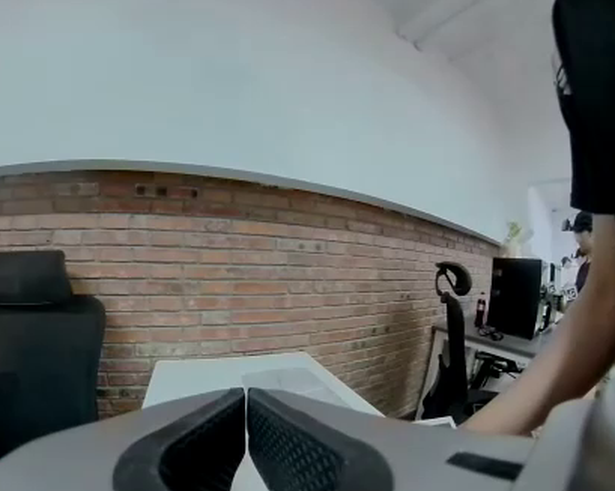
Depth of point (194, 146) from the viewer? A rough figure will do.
roughly 63 cm
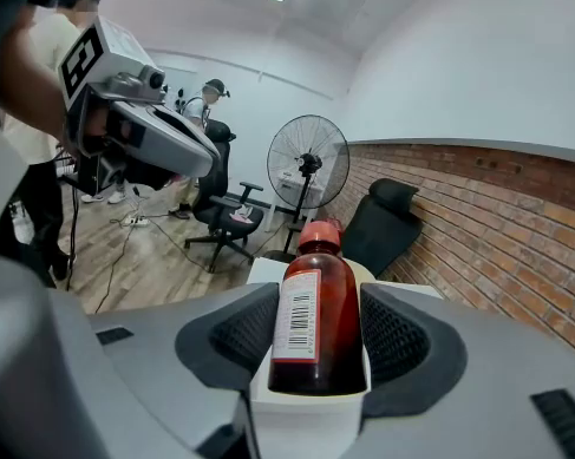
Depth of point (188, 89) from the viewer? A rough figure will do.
roughly 236 cm
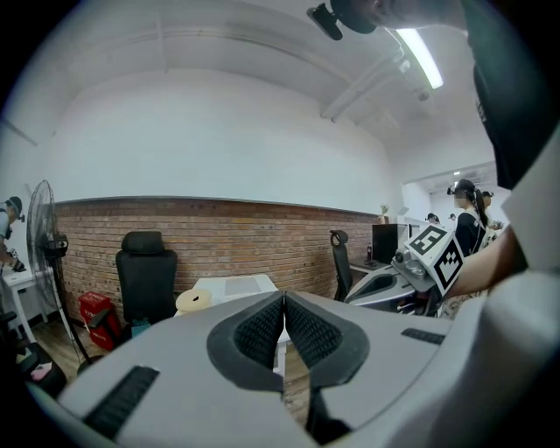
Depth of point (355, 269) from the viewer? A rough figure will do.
roughly 143 cm
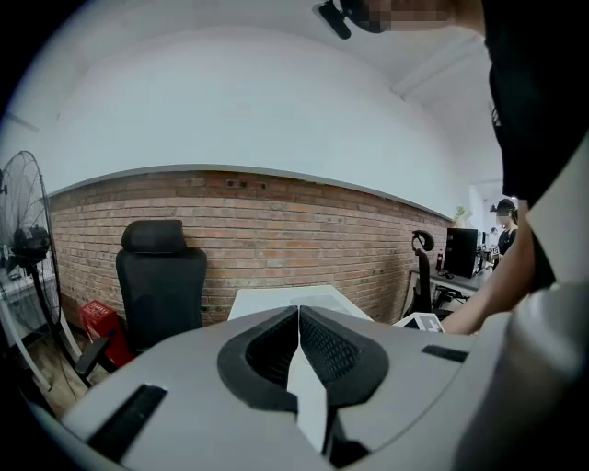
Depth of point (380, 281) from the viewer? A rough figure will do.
roughly 112 cm
